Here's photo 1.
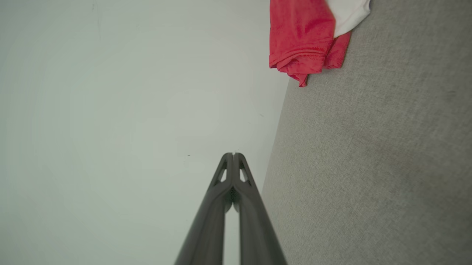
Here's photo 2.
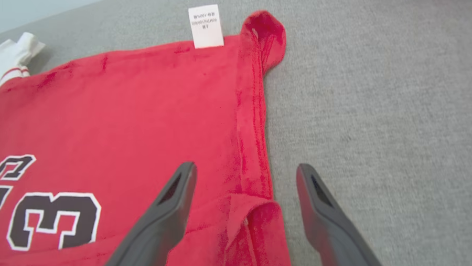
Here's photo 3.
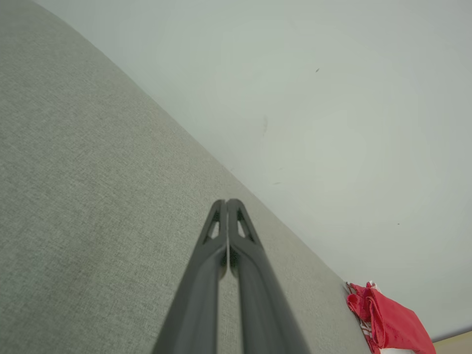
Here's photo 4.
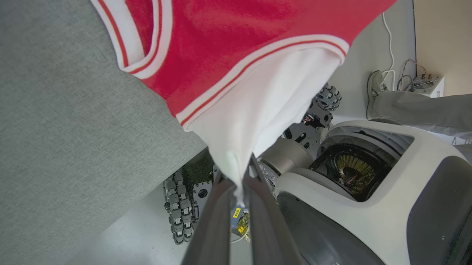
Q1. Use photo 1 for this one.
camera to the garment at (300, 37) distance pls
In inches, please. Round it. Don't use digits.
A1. Seven inches.

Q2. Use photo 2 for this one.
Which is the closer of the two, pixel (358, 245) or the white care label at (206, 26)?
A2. Pixel (358, 245).

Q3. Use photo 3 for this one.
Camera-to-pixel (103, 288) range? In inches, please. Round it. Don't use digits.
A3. Six inches.

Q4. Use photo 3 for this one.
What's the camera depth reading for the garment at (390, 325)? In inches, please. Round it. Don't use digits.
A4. Nineteen inches.

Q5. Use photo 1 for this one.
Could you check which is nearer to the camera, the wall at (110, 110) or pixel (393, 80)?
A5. Pixel (393, 80).

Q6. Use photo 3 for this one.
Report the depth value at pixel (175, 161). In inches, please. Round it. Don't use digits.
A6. Twelve inches.

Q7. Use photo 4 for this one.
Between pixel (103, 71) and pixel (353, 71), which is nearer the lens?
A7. Pixel (103, 71).

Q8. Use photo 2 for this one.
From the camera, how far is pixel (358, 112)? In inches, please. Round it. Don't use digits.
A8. Seven inches.

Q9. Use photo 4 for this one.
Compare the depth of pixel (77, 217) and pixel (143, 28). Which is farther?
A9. Pixel (77, 217).

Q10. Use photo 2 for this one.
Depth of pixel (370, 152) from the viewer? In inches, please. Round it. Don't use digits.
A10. Six inches.

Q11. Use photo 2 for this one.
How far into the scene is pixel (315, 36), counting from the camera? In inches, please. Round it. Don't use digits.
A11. Nine inches.

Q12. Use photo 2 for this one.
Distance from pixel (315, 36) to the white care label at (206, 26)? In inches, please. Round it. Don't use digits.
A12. Four inches.

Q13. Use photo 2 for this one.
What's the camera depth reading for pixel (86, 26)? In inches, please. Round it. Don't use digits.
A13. Fourteen inches.

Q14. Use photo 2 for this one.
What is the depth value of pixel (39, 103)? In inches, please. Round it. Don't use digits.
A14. Ten inches.

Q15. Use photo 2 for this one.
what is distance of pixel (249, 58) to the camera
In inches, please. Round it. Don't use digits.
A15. Eight inches.

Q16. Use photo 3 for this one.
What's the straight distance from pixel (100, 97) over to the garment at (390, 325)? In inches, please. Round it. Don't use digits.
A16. Twenty-five inches.

